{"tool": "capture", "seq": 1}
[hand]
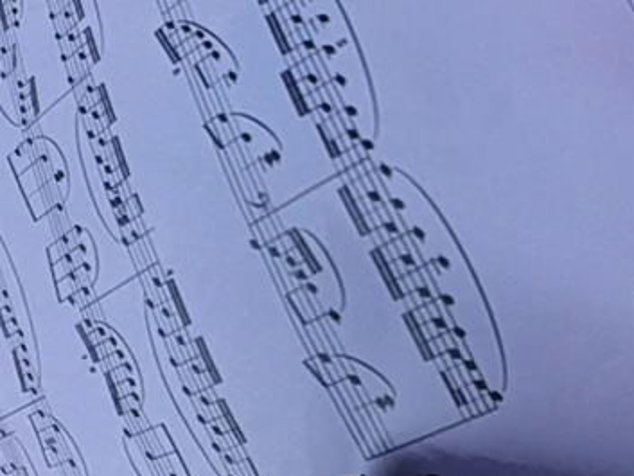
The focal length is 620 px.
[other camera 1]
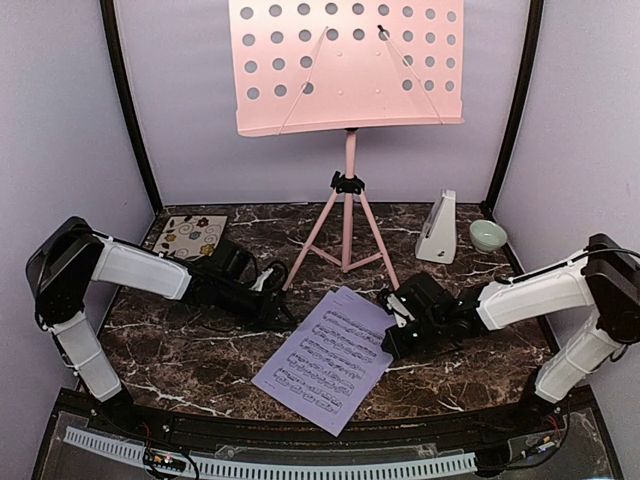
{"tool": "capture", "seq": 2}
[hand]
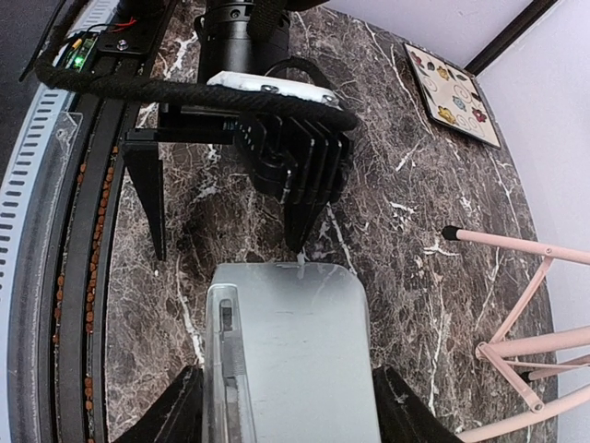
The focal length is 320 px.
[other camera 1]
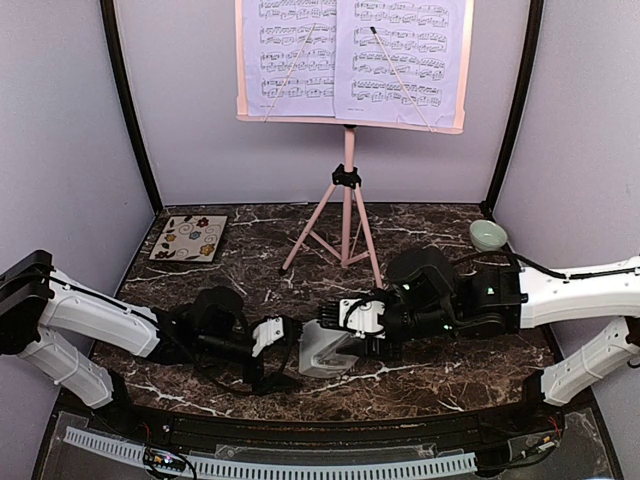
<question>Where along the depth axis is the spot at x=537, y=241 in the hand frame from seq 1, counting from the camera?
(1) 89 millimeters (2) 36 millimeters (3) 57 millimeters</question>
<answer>(1) 89 millimeters</answer>
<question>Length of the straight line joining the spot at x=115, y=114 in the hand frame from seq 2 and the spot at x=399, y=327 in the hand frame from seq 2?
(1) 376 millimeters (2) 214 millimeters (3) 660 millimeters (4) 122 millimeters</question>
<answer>(1) 376 millimeters</answer>
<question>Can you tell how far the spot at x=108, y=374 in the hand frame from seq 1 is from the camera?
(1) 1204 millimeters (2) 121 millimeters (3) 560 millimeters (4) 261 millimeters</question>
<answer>(2) 121 millimeters</answer>
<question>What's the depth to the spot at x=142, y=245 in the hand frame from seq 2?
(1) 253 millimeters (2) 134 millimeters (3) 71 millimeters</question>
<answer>(1) 253 millimeters</answer>
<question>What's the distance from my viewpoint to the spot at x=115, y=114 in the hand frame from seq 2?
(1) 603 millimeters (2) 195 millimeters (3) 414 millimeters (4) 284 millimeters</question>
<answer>(4) 284 millimeters</answer>
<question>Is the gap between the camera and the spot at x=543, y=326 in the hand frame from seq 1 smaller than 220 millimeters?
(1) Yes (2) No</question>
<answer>(1) Yes</answer>
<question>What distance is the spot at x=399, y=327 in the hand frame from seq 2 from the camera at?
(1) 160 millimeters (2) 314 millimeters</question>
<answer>(2) 314 millimeters</answer>
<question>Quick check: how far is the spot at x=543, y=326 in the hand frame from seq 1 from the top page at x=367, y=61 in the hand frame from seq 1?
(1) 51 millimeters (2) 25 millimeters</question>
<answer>(1) 51 millimeters</answer>
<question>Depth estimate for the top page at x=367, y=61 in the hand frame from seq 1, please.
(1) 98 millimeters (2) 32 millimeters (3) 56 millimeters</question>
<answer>(1) 98 millimeters</answer>
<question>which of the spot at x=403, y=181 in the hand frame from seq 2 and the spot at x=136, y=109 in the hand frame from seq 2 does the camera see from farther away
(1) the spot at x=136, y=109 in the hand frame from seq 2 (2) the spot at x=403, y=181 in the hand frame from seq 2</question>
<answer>(2) the spot at x=403, y=181 in the hand frame from seq 2</answer>
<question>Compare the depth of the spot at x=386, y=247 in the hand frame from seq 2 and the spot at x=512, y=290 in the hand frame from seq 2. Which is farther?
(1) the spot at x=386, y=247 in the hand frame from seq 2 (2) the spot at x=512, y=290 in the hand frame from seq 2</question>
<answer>(2) the spot at x=512, y=290 in the hand frame from seq 2</answer>
